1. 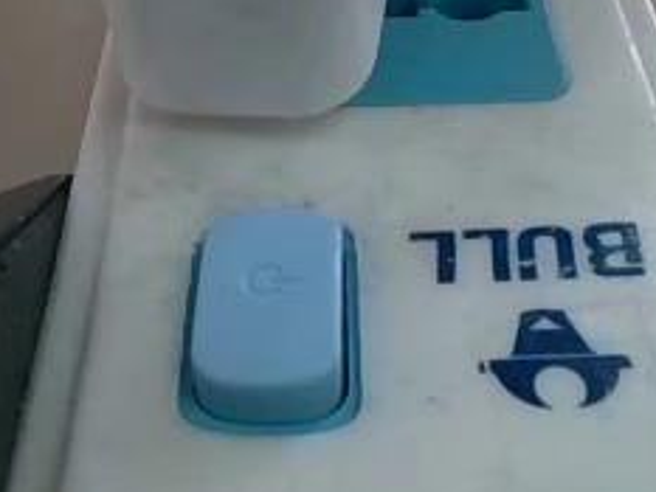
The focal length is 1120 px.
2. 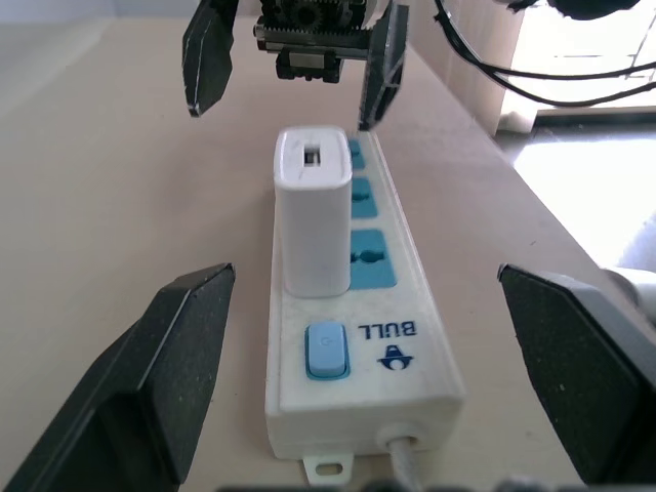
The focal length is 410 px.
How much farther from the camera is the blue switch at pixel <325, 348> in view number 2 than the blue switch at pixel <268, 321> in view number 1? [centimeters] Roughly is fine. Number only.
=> 4
